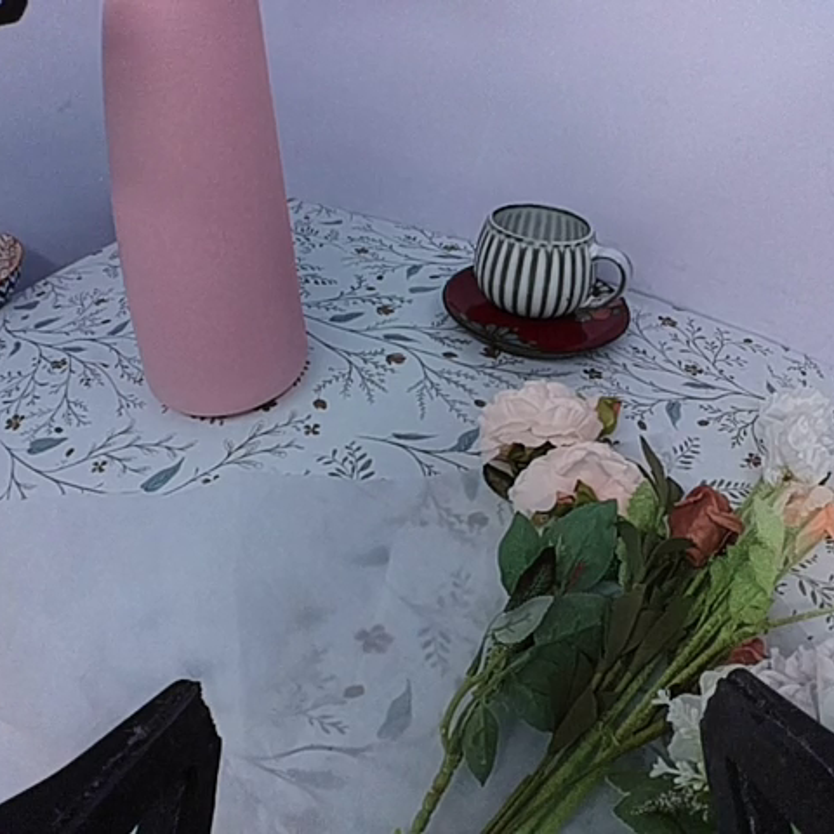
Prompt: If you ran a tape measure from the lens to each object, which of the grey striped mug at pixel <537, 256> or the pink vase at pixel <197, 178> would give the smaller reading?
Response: the pink vase

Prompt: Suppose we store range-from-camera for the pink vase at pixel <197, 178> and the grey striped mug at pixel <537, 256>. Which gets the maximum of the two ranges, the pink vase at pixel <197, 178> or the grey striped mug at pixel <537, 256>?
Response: the grey striped mug

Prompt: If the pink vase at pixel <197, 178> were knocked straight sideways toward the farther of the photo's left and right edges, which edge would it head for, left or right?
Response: right

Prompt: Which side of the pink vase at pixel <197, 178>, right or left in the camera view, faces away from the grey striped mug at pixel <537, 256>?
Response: left

